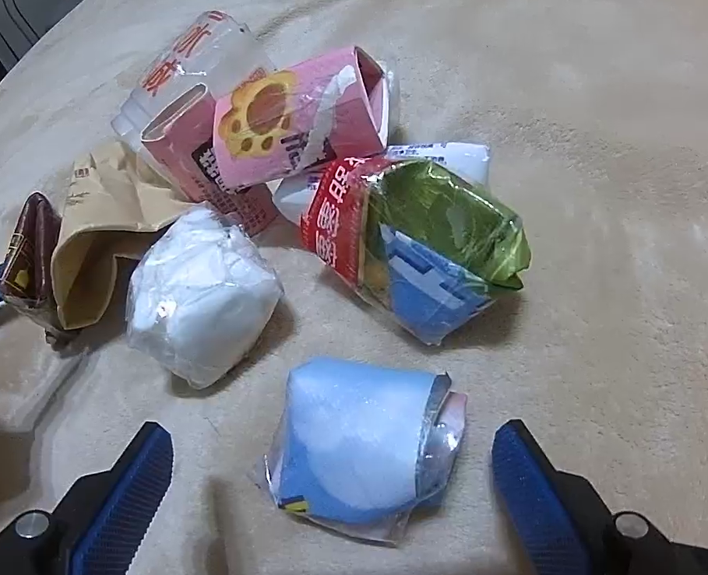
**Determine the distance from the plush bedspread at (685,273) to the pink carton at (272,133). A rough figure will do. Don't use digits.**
fifteen centimetres

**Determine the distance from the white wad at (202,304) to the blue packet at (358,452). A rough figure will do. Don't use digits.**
six centimetres

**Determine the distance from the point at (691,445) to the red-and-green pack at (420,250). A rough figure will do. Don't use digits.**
ten centimetres

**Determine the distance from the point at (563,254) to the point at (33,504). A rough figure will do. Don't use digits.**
twenty-four centimetres

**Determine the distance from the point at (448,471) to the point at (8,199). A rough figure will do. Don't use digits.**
thirty-four centimetres

